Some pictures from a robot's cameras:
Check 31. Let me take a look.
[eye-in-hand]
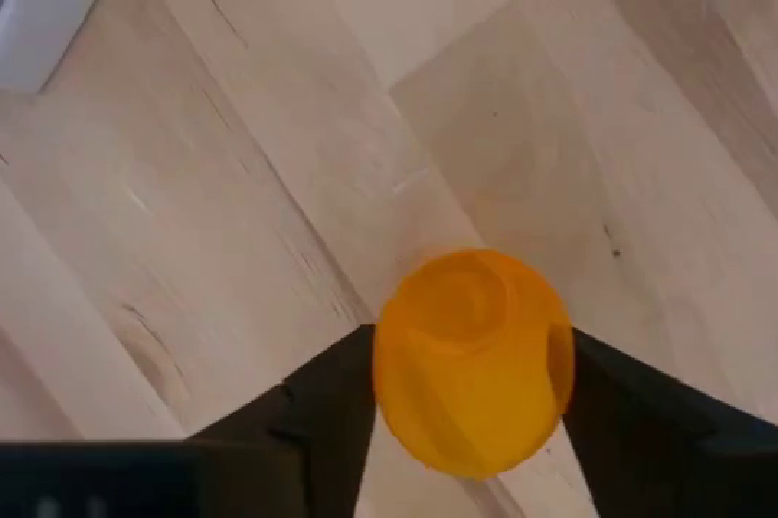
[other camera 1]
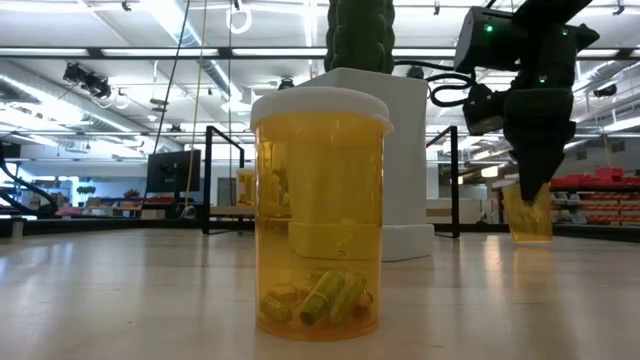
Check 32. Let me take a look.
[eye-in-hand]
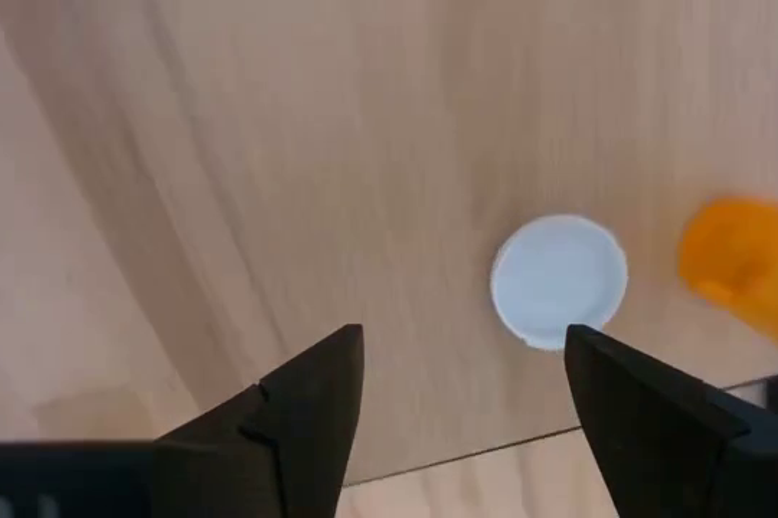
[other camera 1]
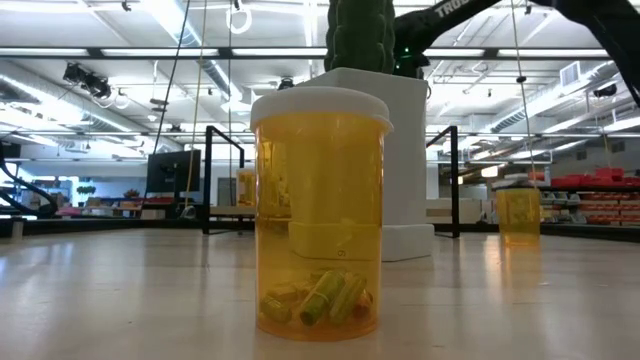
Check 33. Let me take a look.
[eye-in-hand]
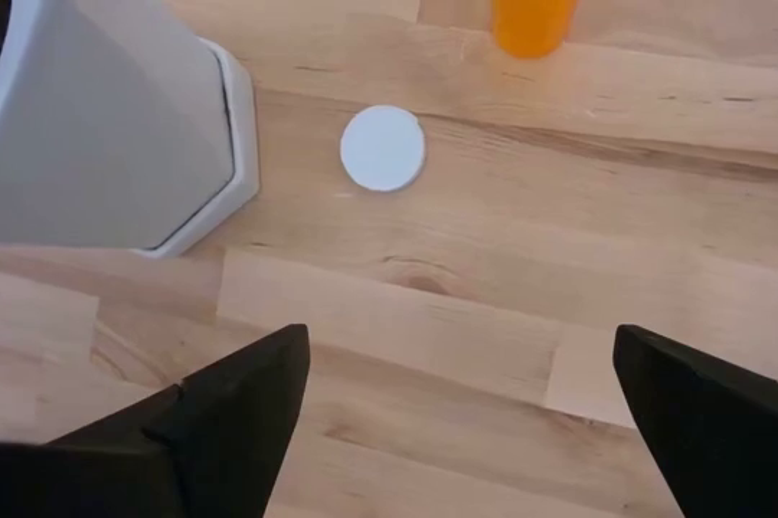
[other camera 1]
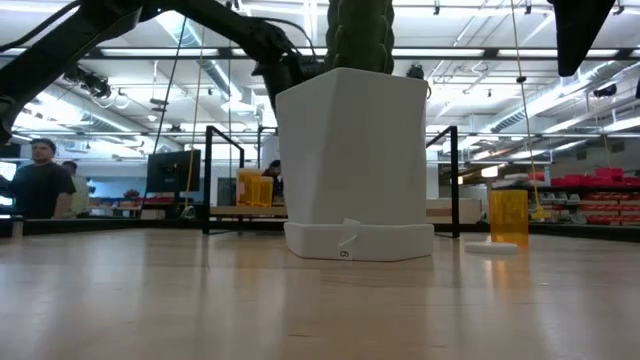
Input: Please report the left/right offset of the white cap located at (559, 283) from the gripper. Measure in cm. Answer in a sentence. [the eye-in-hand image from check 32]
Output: The TCP must translate sideways to align with the white cap located at (559, 283), by 3.6 centimeters right.
